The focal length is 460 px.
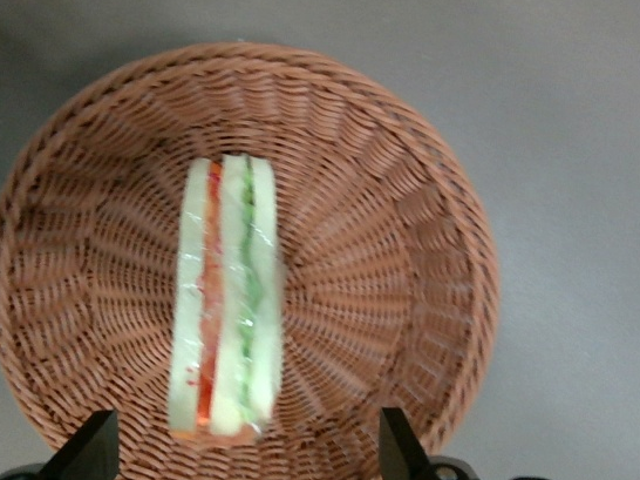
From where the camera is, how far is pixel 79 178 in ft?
0.852

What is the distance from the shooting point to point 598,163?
0.306 m

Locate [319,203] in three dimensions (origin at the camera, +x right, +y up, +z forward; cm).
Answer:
(-0.1, 2.3, 28.9)

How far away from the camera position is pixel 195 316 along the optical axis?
22.8 centimetres

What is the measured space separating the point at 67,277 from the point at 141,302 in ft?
0.153

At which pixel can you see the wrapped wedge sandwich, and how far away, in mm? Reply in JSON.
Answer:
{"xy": [225, 293], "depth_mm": 231}

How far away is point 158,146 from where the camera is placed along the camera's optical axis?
0.279 m

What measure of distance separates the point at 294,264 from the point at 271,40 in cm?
14.3

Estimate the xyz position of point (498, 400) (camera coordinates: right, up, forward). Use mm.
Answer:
(130, -117, 331)

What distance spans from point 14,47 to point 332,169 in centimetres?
21.3

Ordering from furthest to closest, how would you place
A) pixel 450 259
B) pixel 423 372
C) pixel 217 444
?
pixel 423 372 → pixel 450 259 → pixel 217 444

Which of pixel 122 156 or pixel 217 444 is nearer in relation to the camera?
pixel 217 444

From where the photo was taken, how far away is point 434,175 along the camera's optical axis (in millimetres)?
243

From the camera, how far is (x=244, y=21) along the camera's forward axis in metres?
0.282

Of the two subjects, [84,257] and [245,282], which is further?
[84,257]

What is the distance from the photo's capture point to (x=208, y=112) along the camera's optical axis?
26.4 centimetres

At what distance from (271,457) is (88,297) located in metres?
0.160

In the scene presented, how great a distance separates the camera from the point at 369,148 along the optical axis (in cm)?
26.4
